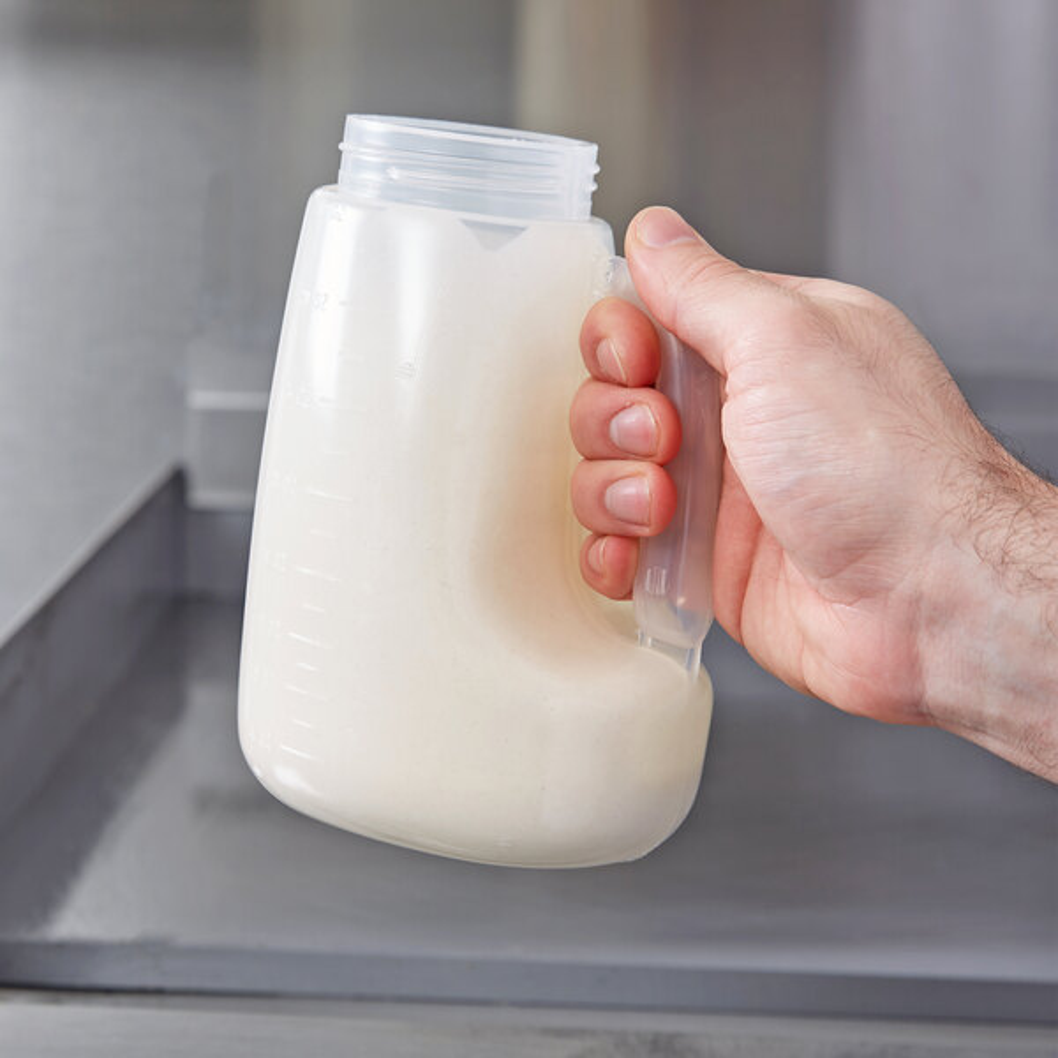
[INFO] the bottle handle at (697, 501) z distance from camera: 52.4 cm.
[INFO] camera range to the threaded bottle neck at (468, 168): 48.2 cm.
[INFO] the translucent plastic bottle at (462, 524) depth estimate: 48.5 cm.
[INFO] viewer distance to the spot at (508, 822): 49.4 cm.
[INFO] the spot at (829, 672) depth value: 60.4 cm.
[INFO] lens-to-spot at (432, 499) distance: 48.3 cm.
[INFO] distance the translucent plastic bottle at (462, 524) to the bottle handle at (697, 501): 7.6 cm.
